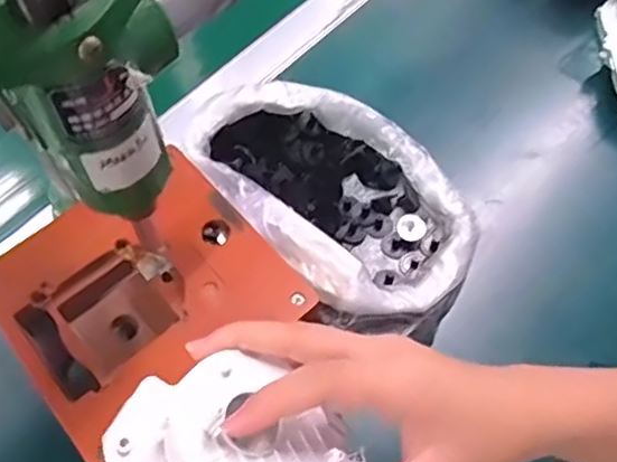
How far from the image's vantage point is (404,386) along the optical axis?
0.263 meters

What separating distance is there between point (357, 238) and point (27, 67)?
29.3 cm

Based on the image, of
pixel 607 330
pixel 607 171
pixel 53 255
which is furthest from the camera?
pixel 607 171

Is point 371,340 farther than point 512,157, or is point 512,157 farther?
point 512,157

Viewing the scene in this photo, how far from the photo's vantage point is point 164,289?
38.3cm

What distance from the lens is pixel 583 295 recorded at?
0.441 meters

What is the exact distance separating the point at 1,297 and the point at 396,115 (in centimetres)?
32.9

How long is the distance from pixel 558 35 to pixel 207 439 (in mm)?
485

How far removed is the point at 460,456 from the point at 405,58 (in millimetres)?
381

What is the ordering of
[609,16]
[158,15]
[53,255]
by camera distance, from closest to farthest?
[158,15] < [53,255] < [609,16]

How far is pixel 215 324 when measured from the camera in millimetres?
365

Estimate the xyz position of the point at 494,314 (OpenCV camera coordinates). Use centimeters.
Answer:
(12.6, 5.7, 43.8)

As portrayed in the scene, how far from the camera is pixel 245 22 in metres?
1.162

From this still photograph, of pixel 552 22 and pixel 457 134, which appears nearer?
pixel 457 134

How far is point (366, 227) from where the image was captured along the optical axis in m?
0.467

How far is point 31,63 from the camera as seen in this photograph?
207mm

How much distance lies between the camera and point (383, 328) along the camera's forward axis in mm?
402

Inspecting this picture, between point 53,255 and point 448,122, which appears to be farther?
point 448,122

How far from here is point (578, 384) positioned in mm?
310

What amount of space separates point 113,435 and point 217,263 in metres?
0.147

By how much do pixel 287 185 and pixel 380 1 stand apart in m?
0.222

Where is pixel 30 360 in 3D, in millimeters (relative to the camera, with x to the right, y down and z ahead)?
(-153, 72, 349)

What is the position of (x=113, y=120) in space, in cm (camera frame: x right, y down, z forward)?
(-7.2, -4.1, 23.6)
